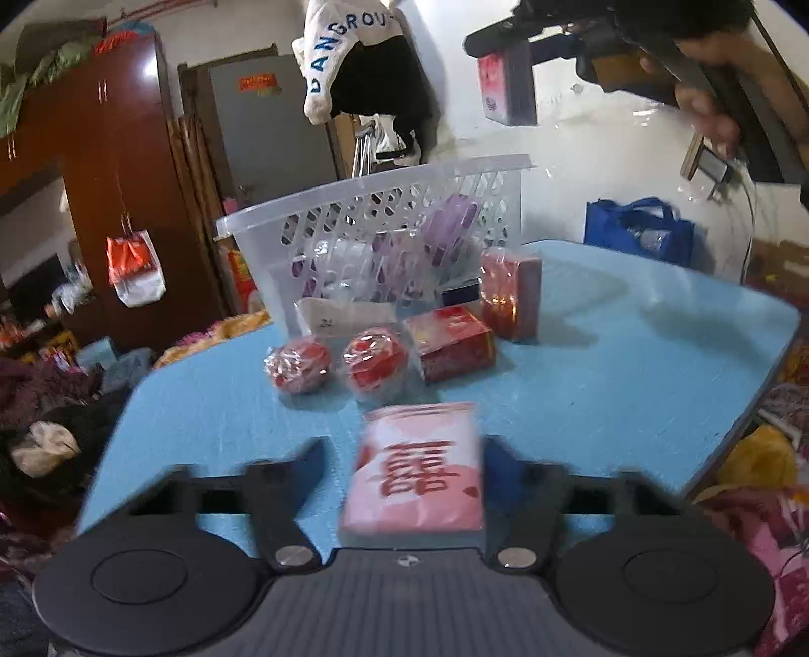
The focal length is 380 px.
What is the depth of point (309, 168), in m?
2.42
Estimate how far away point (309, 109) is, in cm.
104.1
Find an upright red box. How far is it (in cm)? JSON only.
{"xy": [511, 293], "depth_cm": 23.9}
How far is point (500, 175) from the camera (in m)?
0.29
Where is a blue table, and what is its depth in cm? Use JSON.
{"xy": [632, 354], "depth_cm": 21.2}
